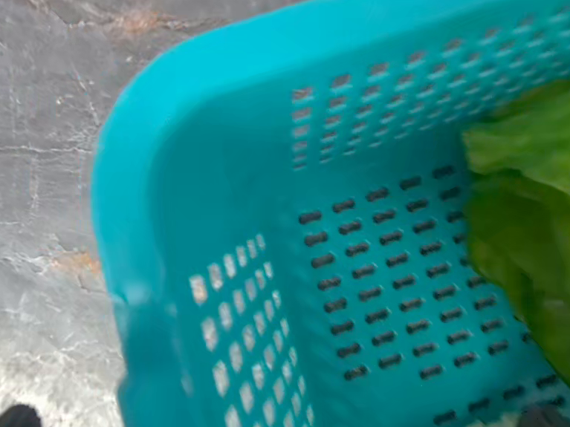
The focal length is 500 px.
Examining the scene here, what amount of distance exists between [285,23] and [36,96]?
14.8cm

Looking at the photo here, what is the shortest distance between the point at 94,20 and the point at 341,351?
6.66 inches

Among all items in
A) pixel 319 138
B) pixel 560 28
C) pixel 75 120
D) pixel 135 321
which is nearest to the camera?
pixel 135 321

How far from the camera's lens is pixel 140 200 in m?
0.104

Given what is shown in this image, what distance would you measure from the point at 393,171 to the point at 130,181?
133mm

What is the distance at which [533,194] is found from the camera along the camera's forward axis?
0.555ft

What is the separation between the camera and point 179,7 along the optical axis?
211mm

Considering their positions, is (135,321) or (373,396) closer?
(135,321)

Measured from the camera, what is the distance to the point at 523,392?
0.218 m

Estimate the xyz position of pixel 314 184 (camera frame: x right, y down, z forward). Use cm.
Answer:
(1.2, -1.2, 20.9)

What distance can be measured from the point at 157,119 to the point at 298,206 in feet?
0.368

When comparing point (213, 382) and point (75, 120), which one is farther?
point (75, 120)

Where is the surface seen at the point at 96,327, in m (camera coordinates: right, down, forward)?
(-0.079, 0.043, 0.213)

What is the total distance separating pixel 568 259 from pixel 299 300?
9.8 cm

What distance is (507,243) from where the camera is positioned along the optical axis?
0.186 meters

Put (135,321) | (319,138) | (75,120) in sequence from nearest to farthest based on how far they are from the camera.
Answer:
(135,321) < (319,138) < (75,120)

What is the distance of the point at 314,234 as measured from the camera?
21.3 cm

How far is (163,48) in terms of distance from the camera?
210 mm

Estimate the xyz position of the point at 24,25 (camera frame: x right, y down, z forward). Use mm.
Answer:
(-113, -77, 208)

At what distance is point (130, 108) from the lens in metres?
0.106

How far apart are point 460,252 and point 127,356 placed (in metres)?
0.155

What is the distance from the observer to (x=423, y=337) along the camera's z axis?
216 millimetres

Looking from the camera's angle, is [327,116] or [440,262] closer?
[327,116]
